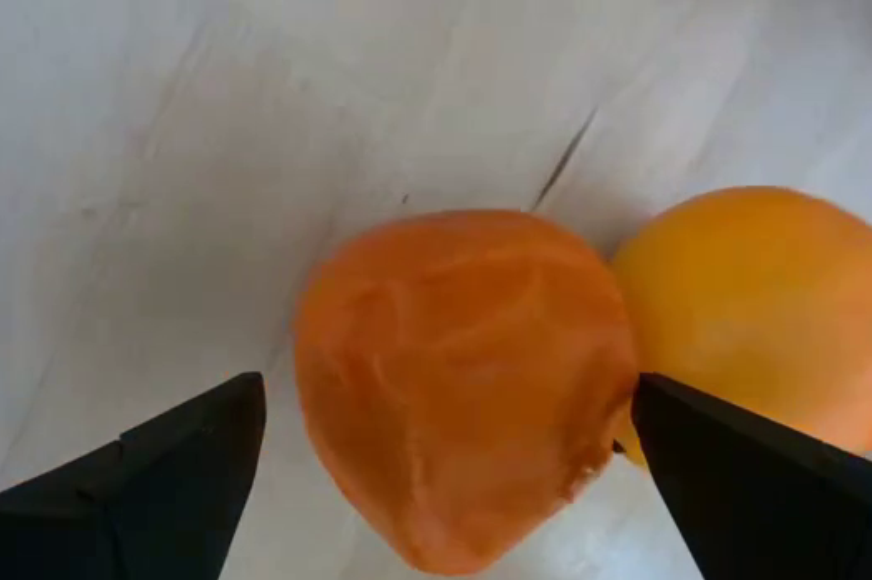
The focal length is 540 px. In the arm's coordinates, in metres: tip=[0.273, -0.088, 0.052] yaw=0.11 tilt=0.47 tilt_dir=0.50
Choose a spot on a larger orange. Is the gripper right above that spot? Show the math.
Larger orange: pixel (770, 330)
Spot straight below the gripper: (442, 397)
Offset right in the image ≈ 0.078 m
Offset up in the image ≈ 0.010 m
Image right, in the arm's axes = (cos(yaw), sin(yaw)) = (cos(0.11), sin(0.11)) = (0.994, 0.110)
Image up, in the arm's axes = (-sin(yaw), cos(yaw)) = (-0.110, 0.994)
Move = offset right * image right + offset up * image up = 0.078 * (0.994, 0.110) + 0.010 * (-0.110, 0.994) = (0.076, 0.019) m
Goal = tip + move = (0.273, -0.088) + (0.076, 0.019) = (0.349, -0.069) m
Distance to move = sqrt(0.076^2 + 0.019^2) = 0.078 m
Lined up (within 0.02 m)? 0.078 >= 0.02, so no
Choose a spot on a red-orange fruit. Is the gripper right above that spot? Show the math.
Red-orange fruit: pixel (463, 381)
Spot straight below the gripper: (442, 397)
Offset right in the image ≈ -0.005 m (measured parallel to the ground, though from here the point appears right of the landing spot)
Offset up in the image ≈ 0.010 m
Image right, in the arm's axes = (cos(yaw), sin(yaw)) = (cos(0.11), sin(0.11)) = (0.994, 0.110)
Image up, in the arm's axes = (-sin(yaw), cos(yaw)) = (-0.110, 0.994)
Move = offset right * image right + offset up * image up = -0.005 * (0.994, 0.110) + 0.010 * (-0.110, 0.994) = (-0.006, 0.009) m
Goal = tip + move = (0.273, -0.088) + (-0.006, 0.009) = (0.267, -0.079) m
Distance to move = sqrt((-0.006)^2 + 0.009^2) = 0.011 m
Lined up (within 0.02 m)? 0.011 < 0.02, so yes
